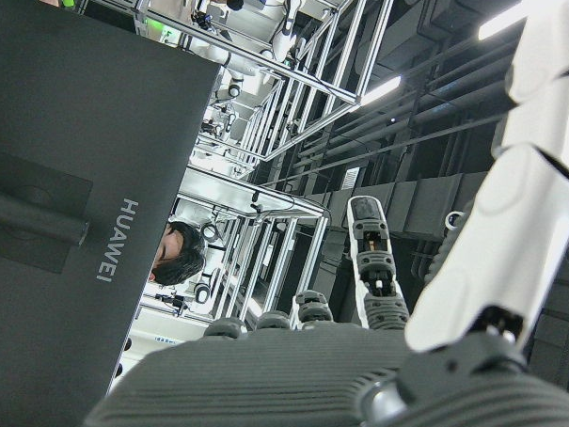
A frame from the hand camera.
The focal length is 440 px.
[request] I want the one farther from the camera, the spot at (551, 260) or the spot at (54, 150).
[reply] The spot at (54, 150)
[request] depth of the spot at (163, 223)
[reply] 56.4 centimetres
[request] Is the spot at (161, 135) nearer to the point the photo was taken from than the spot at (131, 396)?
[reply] No
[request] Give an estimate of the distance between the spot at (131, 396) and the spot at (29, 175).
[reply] 54.2 centimetres
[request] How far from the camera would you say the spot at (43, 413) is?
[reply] 52.2 centimetres
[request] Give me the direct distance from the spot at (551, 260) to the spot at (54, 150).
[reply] 57.7 centimetres
